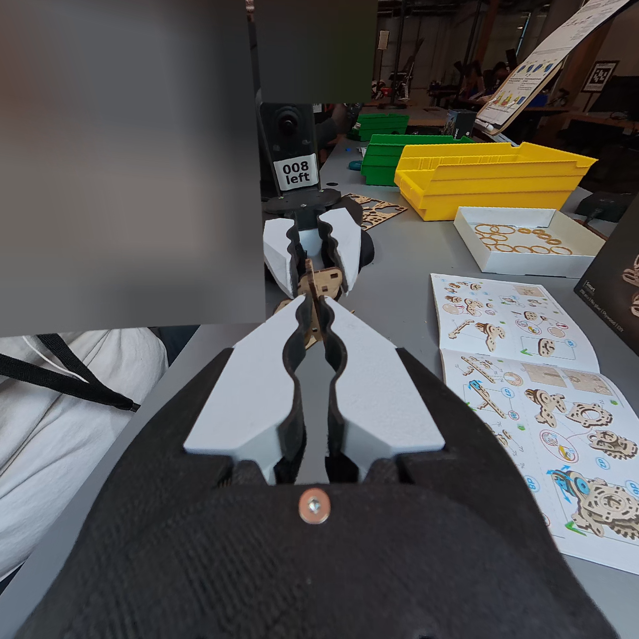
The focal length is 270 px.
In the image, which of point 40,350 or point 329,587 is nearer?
point 329,587

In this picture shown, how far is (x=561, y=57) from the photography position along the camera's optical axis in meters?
0.836

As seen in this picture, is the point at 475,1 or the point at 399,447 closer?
the point at 399,447

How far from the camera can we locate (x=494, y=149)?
621 mm

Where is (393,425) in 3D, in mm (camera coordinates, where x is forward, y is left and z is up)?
(69, -19, -27)

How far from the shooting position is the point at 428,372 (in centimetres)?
8.5

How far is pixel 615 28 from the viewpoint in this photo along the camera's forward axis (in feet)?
14.937

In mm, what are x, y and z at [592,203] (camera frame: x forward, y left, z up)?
(527, -537, 229)

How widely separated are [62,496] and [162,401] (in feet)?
0.442

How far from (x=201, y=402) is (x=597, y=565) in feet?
0.767

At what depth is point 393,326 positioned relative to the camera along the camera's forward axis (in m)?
0.304

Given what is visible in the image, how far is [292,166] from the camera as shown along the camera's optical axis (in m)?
0.249

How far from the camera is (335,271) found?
15.4 cm

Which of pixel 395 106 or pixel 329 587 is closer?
pixel 329 587

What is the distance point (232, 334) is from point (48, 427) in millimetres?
179

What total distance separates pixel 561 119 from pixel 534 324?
438.2cm

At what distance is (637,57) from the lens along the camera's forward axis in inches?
175.83

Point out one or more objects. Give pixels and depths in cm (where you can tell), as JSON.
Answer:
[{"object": "plate", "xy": [325, 282], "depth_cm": 15.3}, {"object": "open instruction booklet", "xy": [518, 397], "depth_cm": 22.6}, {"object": "thin wooden strip", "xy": [315, 308]}]
